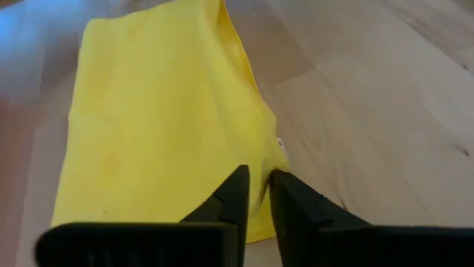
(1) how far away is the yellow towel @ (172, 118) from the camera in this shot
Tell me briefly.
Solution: 7.9 inches.
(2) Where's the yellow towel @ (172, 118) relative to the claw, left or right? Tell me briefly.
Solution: Left, I think.
